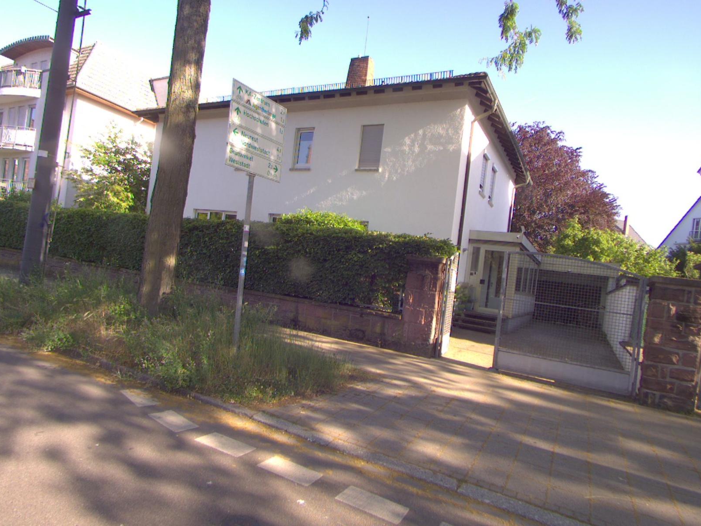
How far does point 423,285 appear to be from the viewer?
7899mm

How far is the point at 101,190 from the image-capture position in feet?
63.6

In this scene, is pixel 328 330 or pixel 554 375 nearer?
pixel 554 375

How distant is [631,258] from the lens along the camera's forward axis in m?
24.8

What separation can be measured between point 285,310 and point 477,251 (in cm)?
905

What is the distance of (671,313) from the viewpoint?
6125 mm

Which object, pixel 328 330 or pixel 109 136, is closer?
pixel 328 330

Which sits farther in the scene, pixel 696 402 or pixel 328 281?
pixel 328 281

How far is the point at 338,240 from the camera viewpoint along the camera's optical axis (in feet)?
28.8

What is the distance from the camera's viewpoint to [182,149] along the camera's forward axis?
648 centimetres

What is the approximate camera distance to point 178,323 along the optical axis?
6.45 m

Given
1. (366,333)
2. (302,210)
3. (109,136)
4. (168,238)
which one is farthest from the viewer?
(109,136)

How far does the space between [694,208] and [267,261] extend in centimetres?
5832

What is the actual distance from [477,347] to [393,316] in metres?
2.93

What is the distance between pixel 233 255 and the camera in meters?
9.99

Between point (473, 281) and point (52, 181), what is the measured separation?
469 inches

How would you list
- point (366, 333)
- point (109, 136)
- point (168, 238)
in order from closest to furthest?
point (168, 238) → point (366, 333) → point (109, 136)

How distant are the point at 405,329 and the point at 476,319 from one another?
278 inches

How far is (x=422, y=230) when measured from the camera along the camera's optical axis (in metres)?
13.3

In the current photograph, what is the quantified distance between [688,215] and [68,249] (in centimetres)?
6117

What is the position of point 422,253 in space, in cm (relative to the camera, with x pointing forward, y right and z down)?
(801, 134, -18)

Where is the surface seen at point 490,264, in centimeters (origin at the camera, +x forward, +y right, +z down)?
(1622, 527, 6)

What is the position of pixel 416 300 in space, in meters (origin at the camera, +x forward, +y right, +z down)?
(7.95, 1.22, 0.66)
